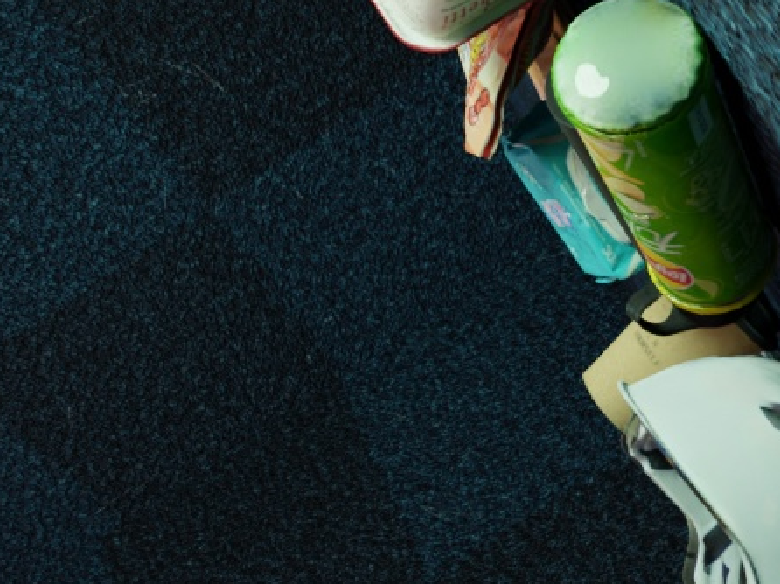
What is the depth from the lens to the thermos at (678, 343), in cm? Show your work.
Edge pixels: (591, 400), (766, 304)
Real size parallel to the image plane: about 14.5 cm
Size in the image = sqrt((766 - 591)^2 + (400 - 304)^2) = 200 px
Focal length: about 1600 px
Distance = focal length * real size / size in the image = 1600 * 14.5 / 200 = 116.0 cm
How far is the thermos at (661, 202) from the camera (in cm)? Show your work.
Edge pixels: (565, 111), (750, 305)
Real size parallel to the image plane: about 15.6 cm
Size in the image = sqrt((750 - 565)^2 + (305 - 111)^2) = 268 px
Distance = focal length * real size / size in the image = 1600 * 15.6 / 268 = 93.1 cm
